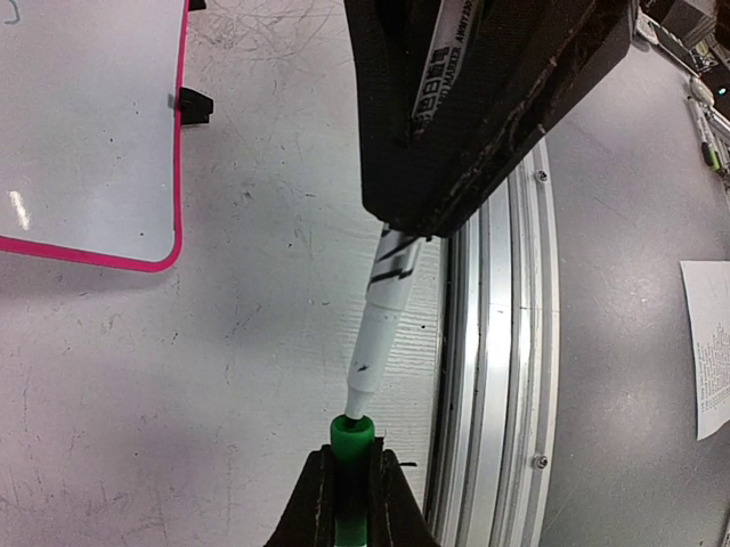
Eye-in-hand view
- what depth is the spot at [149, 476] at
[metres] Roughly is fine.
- Roughly 0.21 m.
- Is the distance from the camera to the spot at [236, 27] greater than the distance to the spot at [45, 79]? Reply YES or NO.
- YES.
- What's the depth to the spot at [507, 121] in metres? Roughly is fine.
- Roughly 0.06 m.
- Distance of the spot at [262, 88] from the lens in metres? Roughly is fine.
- Roughly 0.30 m.
